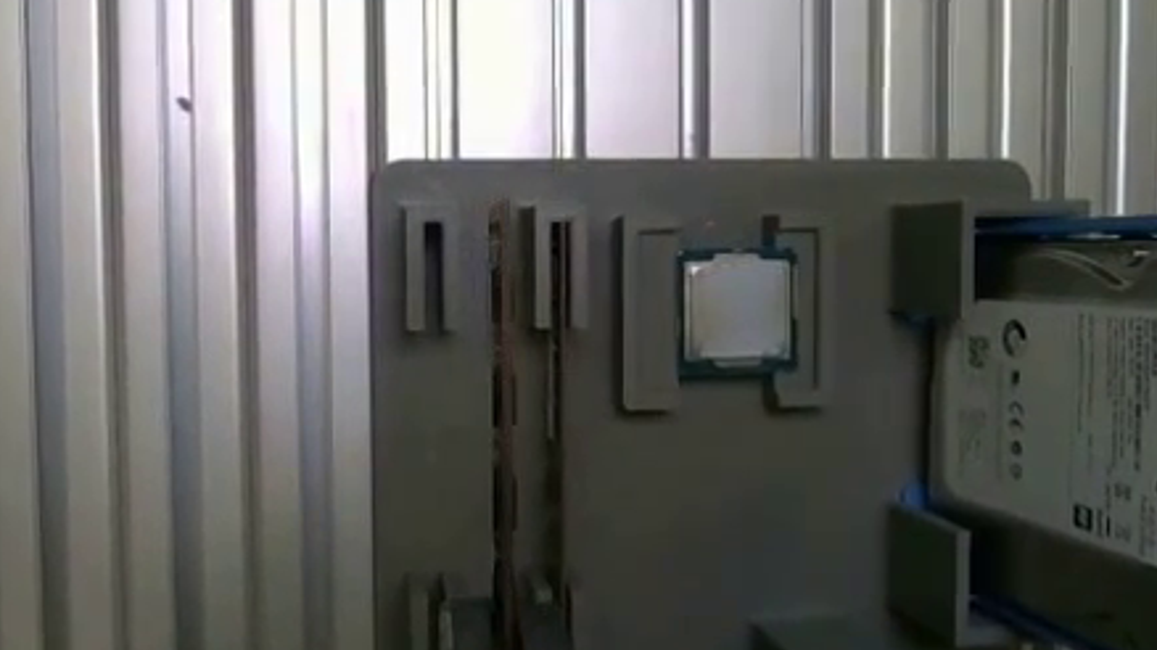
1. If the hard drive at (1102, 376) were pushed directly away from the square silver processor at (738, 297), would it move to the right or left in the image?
right
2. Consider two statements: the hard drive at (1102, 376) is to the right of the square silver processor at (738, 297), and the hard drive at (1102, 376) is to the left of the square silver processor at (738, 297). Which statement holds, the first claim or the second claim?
the first claim
